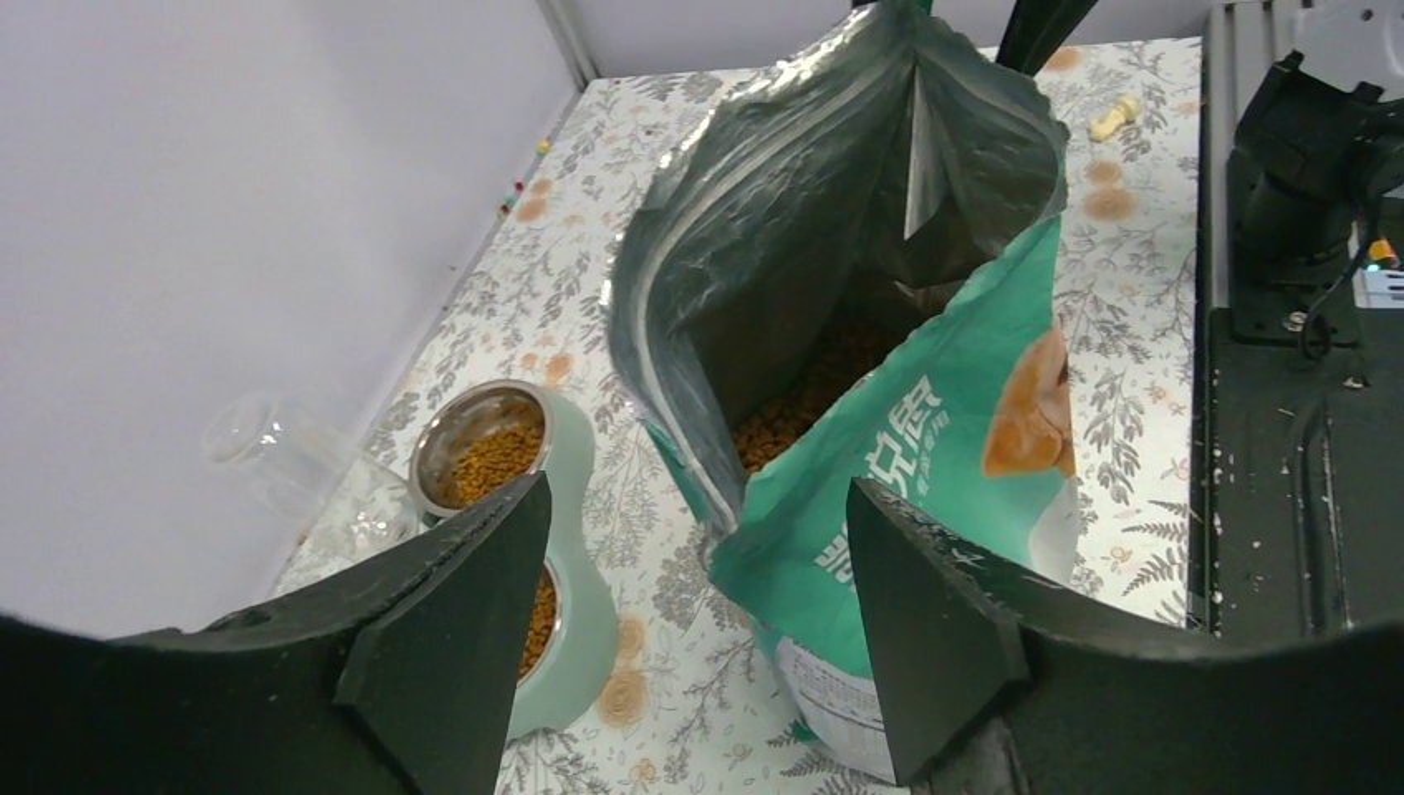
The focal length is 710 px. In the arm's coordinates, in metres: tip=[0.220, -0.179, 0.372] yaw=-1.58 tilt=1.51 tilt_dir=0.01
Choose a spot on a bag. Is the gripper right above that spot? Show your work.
Bag: pixel (884, 139)
Spot straight below the gripper: (884, 771)
Error right in the image ≈ 0.056 m
Error up in the image ≈ 0.132 m
Image right, in the arm's axes = (cos(yaw), sin(yaw)) = (cos(-1.58), sin(-1.58)) = (-0.009, -1.000)
Image up, in the arm's axes = (-sin(yaw), cos(yaw)) = (1.000, -0.009)
Move = error right × image right + error up × image up = 0.056 × (-0.009, -1.000) + 0.132 × (1.000, -0.009) = (0.131, -0.057) m
Goal = tip + move = (0.220, -0.179) + (0.131, -0.057) = (0.351, -0.236) m
Length of the move = √(0.131² + (-0.057)²) = 0.143 m
Lined up (within 0.02 m)? 0.143 ≥ 0.02, so no
